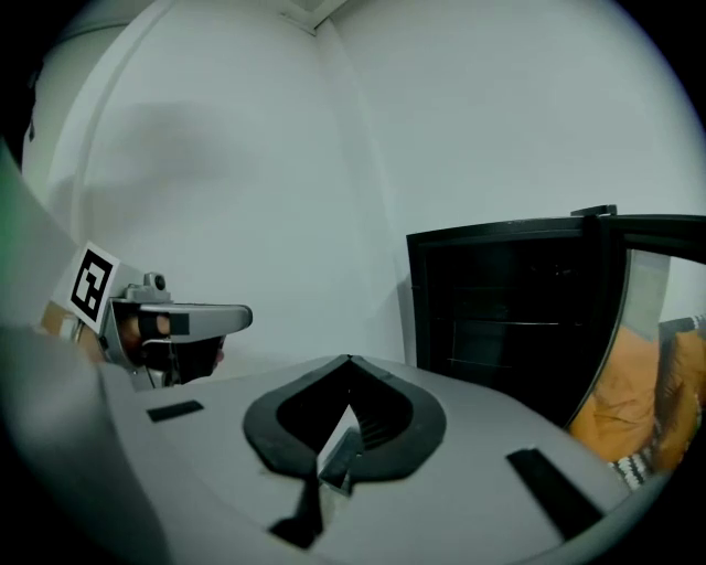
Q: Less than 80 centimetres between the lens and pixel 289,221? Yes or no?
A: yes
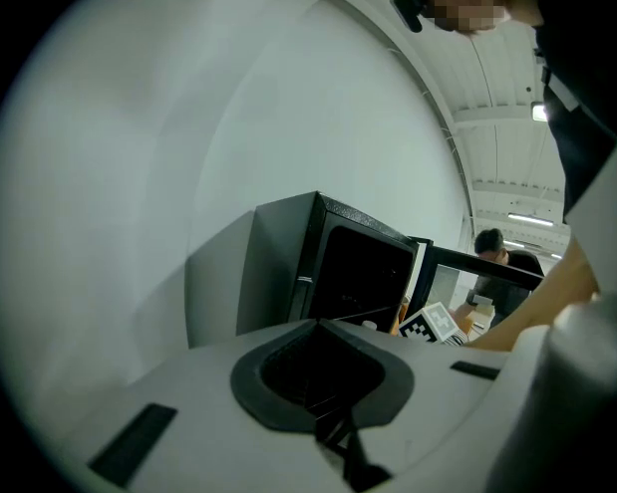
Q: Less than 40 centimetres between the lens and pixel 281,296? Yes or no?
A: yes
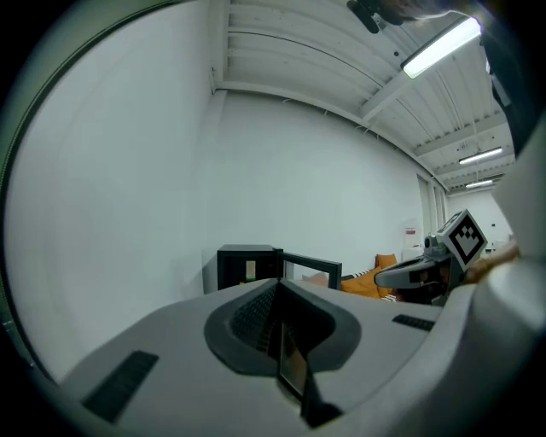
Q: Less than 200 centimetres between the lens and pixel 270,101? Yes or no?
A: yes
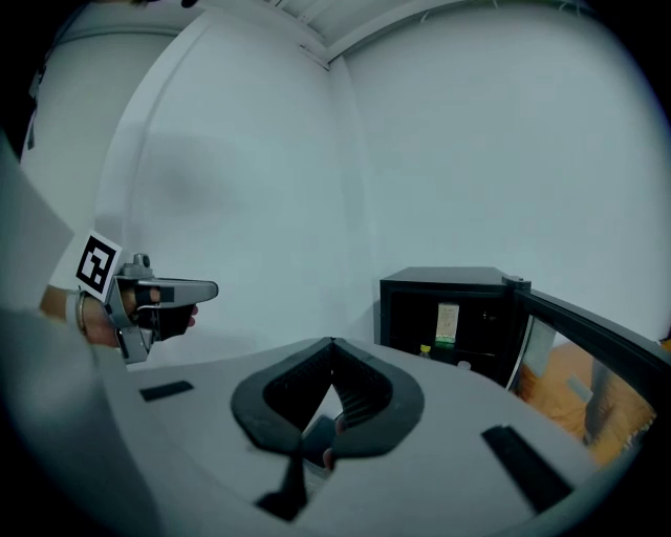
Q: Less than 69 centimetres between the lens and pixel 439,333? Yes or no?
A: yes
